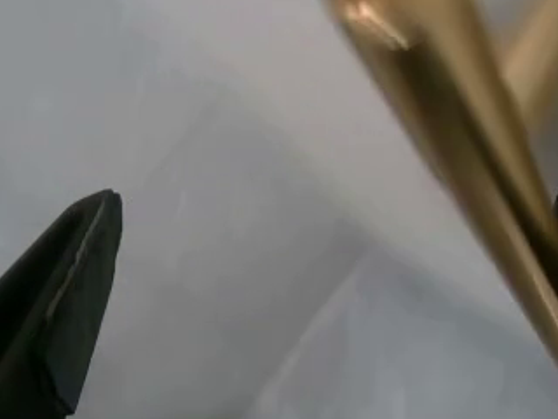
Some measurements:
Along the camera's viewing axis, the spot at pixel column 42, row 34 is 18.7 inches out.
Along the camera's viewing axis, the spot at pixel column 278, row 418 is 32.8 inches out.
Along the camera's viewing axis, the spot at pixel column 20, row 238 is 21.4 inches out.
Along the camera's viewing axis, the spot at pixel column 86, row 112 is 20.6 inches out.
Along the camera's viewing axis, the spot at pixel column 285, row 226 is 28.7 inches out.
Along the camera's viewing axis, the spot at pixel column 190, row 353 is 29.2 inches out.
